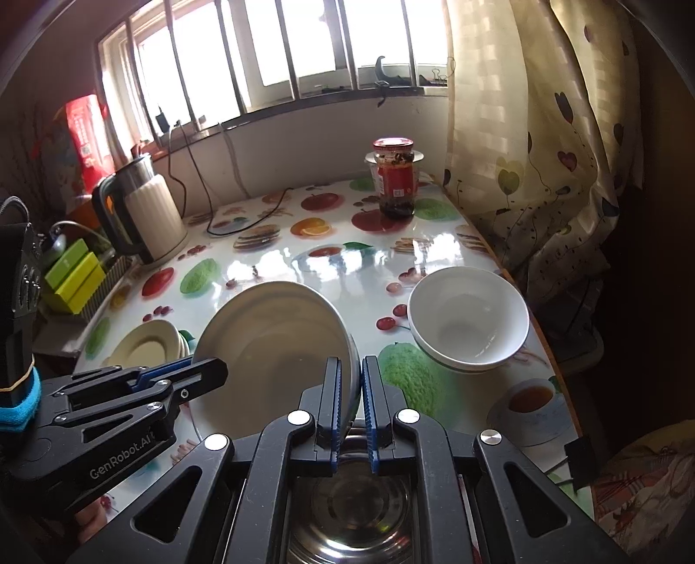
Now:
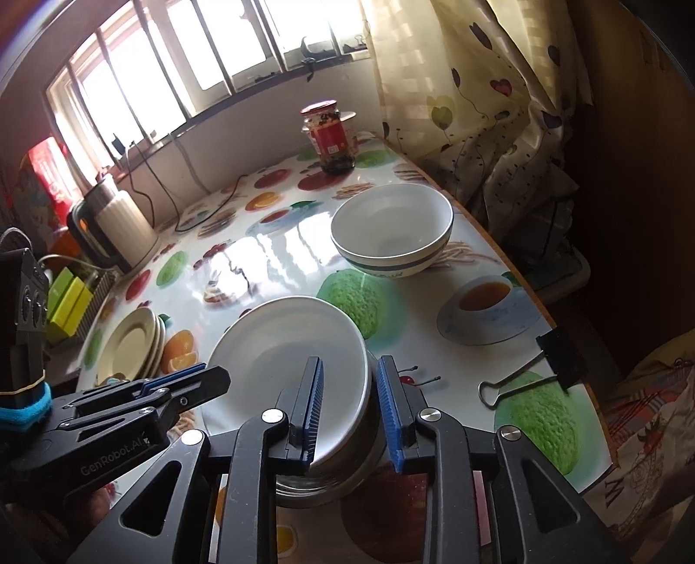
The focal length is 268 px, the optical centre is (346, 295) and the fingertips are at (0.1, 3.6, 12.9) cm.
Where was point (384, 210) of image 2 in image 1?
[460, 296]
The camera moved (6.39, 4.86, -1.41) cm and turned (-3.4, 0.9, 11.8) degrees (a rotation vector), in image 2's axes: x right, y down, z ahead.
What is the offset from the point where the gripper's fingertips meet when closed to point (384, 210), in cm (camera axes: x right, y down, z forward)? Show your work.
Match in image 1: (460, 296)
Lens distortion: too large to triangulate
Estimated depth ≈ 26.0 cm
Right of the camera ≈ 3.8 cm
Down from the camera ≈ -8.6 cm
From the fingertips = (right, down, depth) - fingertips = (3.8, -8.6, 26.0) - (0.1, 3.6, 12.9) = (3.7, -12.2, 13.1) cm
If I closed now, would that point be between the fingertips? no
